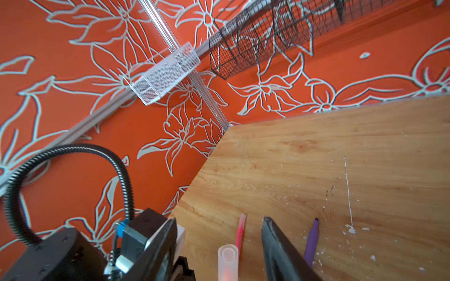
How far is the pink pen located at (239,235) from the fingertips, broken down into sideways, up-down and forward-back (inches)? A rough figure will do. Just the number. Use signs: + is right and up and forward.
[+2, -12, +8]
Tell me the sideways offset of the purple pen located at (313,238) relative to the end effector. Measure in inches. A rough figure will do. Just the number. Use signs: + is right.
+7
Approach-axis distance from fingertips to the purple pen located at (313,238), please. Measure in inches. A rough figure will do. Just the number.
5
